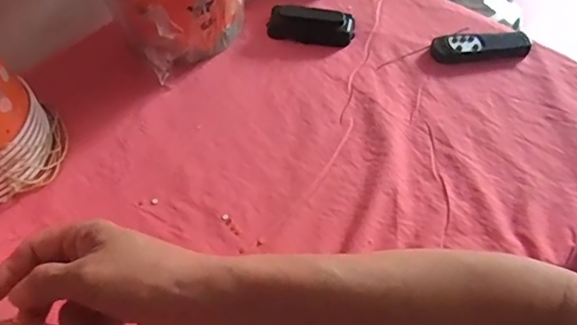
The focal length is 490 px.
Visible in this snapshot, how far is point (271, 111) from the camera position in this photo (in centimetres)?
55.3

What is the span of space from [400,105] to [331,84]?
0.267 feet

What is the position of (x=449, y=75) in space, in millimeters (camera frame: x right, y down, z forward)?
(188, -102, 585)

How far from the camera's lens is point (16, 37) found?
26.52 inches

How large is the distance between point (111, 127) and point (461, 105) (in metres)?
0.390

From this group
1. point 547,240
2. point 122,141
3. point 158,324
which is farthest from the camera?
point 122,141

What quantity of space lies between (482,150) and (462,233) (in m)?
0.104

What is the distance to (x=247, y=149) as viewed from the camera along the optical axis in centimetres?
51.9

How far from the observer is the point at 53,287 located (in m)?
0.307

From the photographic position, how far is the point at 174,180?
1.615 ft

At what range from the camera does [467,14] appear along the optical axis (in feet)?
2.156

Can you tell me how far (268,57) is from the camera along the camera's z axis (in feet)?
2.016

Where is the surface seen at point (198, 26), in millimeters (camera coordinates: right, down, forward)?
(-103, -155, 559)

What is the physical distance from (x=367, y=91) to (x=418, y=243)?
19.5 centimetres

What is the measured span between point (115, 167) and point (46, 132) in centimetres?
9.3

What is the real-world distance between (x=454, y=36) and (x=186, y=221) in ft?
1.303

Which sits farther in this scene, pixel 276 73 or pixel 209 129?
pixel 276 73

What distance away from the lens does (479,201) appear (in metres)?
0.480

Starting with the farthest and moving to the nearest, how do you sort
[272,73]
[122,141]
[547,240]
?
[272,73] > [122,141] > [547,240]

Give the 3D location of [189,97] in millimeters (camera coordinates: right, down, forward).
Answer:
(-115, -76, 568)

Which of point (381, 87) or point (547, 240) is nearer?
point (547, 240)

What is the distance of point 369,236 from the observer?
45.6 cm

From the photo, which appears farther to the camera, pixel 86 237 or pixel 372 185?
pixel 372 185
